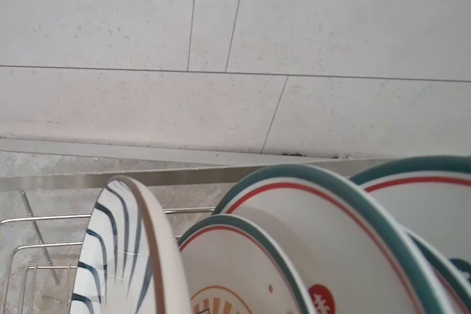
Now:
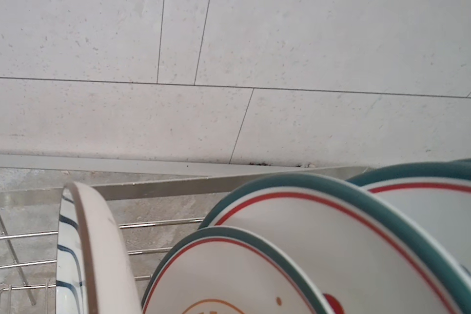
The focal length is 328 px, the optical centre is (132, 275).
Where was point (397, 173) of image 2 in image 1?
[409, 167]
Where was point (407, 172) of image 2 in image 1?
[419, 166]
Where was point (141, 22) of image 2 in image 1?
[172, 9]
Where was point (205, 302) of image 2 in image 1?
[210, 288]
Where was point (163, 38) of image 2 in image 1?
[194, 26]
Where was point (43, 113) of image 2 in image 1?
[76, 101]
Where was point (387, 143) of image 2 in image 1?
[437, 134]
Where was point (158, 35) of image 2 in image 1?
[188, 22]
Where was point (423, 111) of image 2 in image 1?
out of view
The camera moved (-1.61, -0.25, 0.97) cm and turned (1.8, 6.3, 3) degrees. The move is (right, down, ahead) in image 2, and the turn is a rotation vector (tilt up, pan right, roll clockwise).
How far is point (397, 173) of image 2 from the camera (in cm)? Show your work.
Same point in image 1: (409, 167)
Lens distortion: small, but non-square pixels can throw off triangulation
Estimated depth ~ 14.3 cm
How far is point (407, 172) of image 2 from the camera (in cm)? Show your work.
Same point in image 1: (419, 166)
Lens distortion: small, but non-square pixels can throw off triangulation
Estimated depth ~ 13.9 cm
